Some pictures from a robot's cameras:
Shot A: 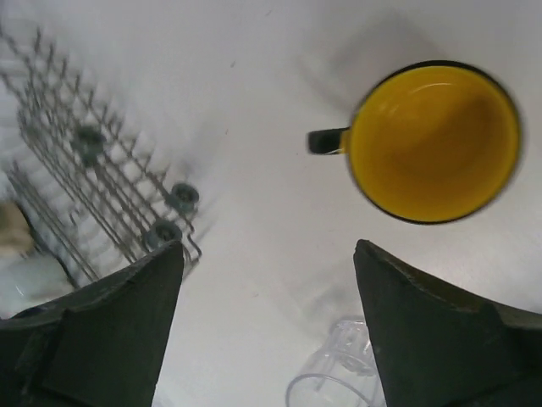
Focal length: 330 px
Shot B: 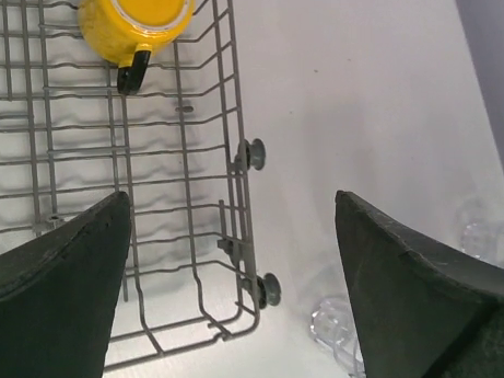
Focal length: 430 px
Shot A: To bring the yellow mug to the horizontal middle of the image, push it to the left.
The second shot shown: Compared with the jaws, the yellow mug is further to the left in the image.
